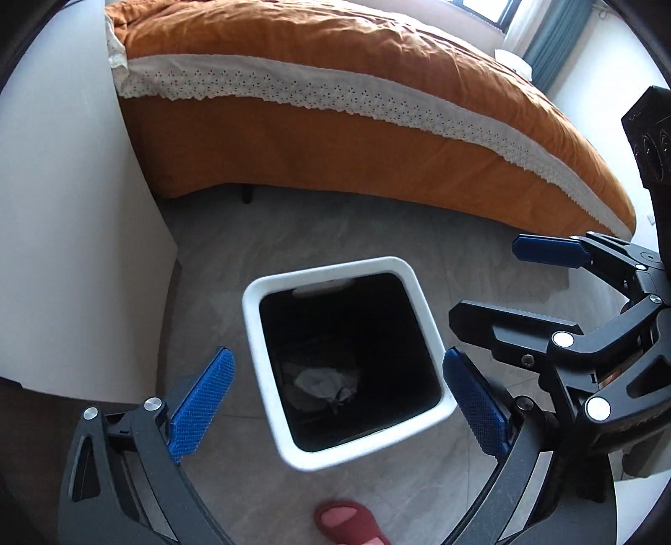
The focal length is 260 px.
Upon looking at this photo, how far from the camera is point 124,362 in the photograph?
0.889 ft

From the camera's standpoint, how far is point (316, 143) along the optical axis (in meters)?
0.445

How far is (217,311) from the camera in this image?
20.84 inches

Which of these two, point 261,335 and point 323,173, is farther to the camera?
point 323,173

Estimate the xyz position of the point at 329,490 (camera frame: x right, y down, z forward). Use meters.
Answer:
(-0.014, 0.439, 0.409)

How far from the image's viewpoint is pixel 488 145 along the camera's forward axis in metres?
0.417

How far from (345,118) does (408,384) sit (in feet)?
1.467

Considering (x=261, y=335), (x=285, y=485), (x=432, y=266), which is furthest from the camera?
(x=432, y=266)

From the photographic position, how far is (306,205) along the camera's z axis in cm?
70.7

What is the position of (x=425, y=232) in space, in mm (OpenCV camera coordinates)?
(277, -150, 760)

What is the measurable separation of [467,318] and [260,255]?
1.895 ft

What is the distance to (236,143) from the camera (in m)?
0.419

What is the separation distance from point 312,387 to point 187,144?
521 mm

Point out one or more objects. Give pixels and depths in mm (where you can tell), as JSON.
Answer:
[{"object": "grey tiled floor", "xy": [318, 234], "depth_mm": 672}, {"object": "bed", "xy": [335, 138], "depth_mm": 437}, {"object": "white cabinet", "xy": [75, 234]}]

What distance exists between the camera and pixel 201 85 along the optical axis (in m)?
0.286

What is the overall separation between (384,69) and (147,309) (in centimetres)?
55.7

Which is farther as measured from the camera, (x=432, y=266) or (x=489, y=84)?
(x=432, y=266)

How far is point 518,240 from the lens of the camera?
0.473ft
